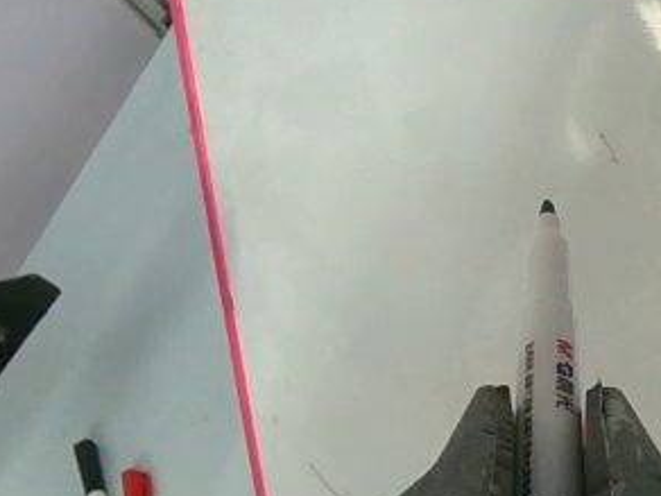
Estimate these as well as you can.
**Camera-wise, pixel (102, 315) or pixel (404, 345), which is closer?
(A) pixel (102, 315)
(B) pixel (404, 345)**
(B) pixel (404, 345)

**Camera-to-pixel (514, 75) range?
(A) 19.9 cm
(B) 28.4 cm
(C) 40.5 cm
(D) 57.8 cm**
(B) 28.4 cm

**is pixel (537, 139) further away than 50 cm from cam
(A) No
(B) Yes**
(A) No

**Which is farther from the spot the photo was taken from, pixel (204, 449) or pixel (451, 53)?
(A) pixel (204, 449)
(B) pixel (451, 53)**
(A) pixel (204, 449)

**Does pixel (238, 315) fall at a range of less than 100 cm from the camera?
(A) Yes
(B) No**
(A) Yes

